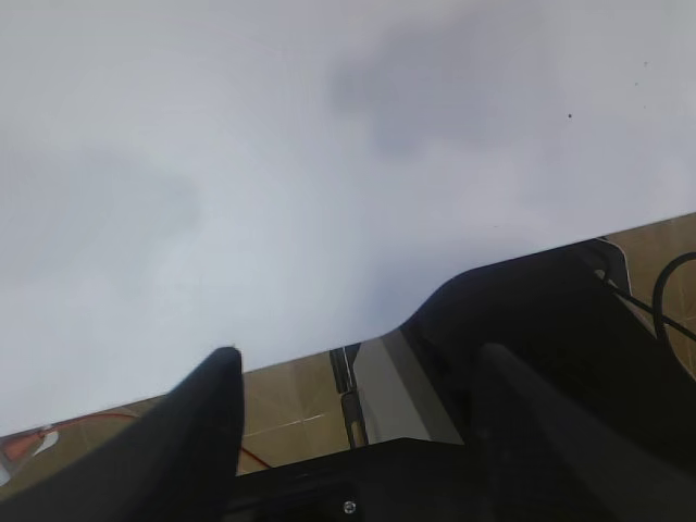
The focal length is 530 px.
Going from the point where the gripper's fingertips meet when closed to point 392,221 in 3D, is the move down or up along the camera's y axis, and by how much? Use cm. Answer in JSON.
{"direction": "up", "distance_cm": 4.4}

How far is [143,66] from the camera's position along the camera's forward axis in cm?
27.2

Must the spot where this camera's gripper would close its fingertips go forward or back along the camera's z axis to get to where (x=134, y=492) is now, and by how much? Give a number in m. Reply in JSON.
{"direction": "back", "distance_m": 0.054}

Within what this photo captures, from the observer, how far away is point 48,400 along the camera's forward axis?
288 mm

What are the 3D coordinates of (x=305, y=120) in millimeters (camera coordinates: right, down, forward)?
(-23, -65, 282)

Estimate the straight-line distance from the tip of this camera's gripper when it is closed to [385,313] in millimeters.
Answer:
178

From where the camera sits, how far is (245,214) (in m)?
0.285

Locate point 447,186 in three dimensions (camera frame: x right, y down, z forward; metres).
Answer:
(0.054, -0.031, 0.293)

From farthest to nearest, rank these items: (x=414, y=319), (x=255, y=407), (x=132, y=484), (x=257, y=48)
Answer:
(x=255, y=407) > (x=414, y=319) > (x=257, y=48) > (x=132, y=484)

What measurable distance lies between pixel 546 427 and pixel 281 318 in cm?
22.0

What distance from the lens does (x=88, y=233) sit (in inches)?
11.02

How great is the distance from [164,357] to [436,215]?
0.546ft

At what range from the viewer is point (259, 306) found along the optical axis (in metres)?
0.291

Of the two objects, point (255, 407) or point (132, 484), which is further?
point (255, 407)

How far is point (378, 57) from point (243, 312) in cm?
15.4

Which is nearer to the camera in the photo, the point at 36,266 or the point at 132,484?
the point at 132,484

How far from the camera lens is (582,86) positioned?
0.958 feet

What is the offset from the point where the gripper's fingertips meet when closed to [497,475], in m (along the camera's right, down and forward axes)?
(0.027, 0.014, -0.015)

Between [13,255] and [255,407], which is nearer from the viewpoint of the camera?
[13,255]

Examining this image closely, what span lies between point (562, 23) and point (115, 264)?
26.9cm

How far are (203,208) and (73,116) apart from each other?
7.8 cm

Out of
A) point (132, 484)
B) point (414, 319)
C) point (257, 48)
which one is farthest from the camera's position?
point (414, 319)

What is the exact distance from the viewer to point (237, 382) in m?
0.114

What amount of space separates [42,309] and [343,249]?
0.526 feet

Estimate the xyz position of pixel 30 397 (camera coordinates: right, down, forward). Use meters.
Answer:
(-0.169, 0.082, 0.287)

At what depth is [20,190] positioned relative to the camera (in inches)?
10.82

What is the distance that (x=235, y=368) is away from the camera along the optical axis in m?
0.111
